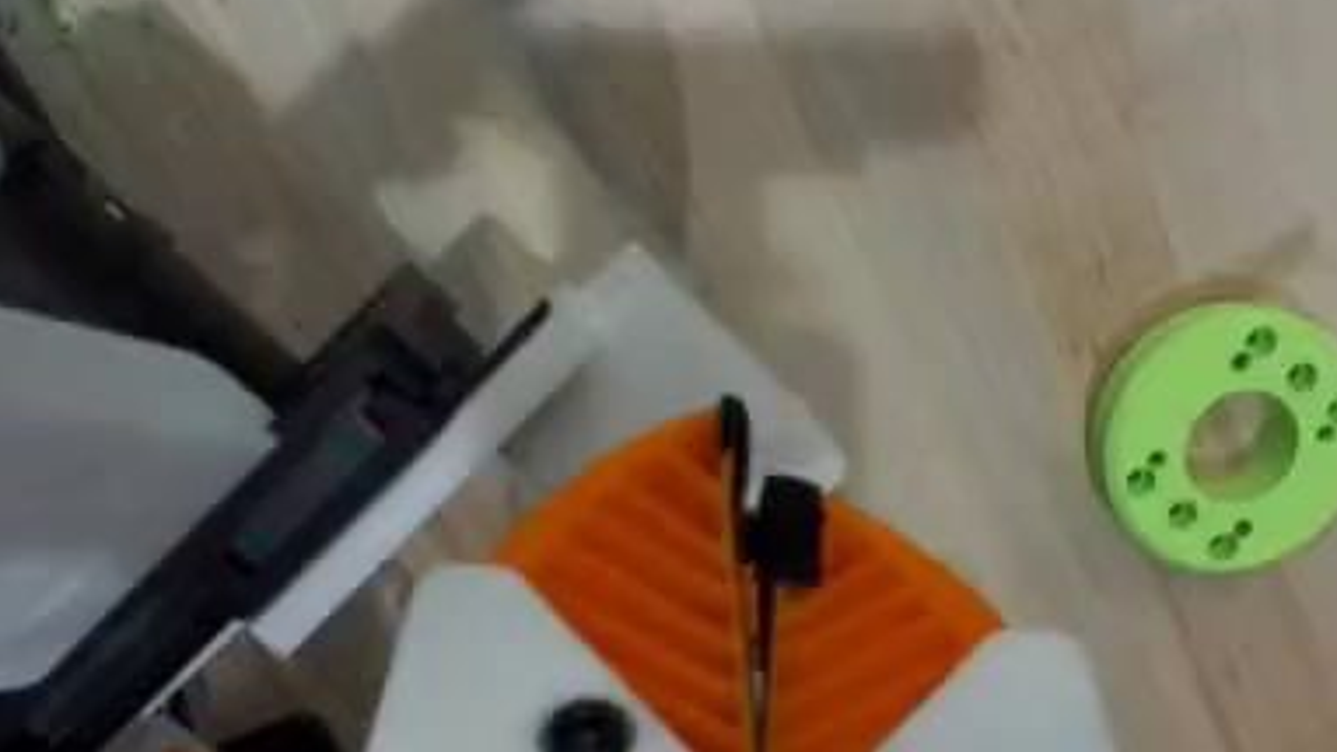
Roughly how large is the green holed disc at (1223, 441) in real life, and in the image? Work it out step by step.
True size: about 8.6 cm
Opposite edges: (1132, 533), (1327, 338)
Size in the image = sqrt((1327 - 1132)^2 + (533 - 338)^2) = 276 px
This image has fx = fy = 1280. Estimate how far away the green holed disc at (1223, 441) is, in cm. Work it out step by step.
Distance = focal length * true size / size in the image = 1280 * 8.6 / 276 = 39.9 cm
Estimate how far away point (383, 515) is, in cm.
20.1
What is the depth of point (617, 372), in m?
0.210
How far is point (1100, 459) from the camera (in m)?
0.413
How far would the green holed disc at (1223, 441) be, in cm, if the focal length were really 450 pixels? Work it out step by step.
Distance = focal length * true size / size in the image = 450 * 8.6 / 276 = 14.0 cm
